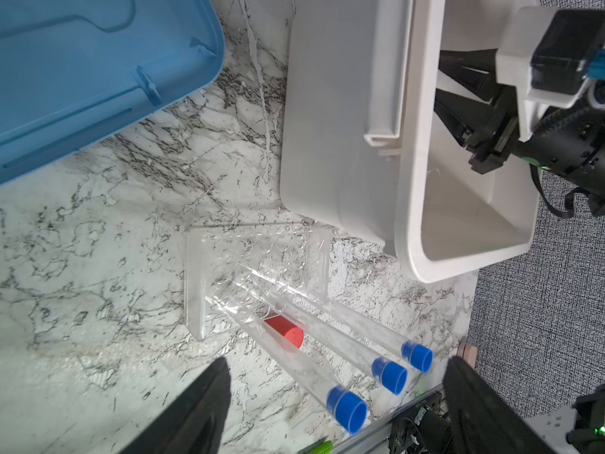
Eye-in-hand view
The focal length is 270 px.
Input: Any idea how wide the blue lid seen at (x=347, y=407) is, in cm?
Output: 1.5 cm
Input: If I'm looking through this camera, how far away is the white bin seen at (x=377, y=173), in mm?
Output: 166 mm
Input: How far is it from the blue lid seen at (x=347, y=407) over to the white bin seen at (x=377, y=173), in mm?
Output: 123 mm
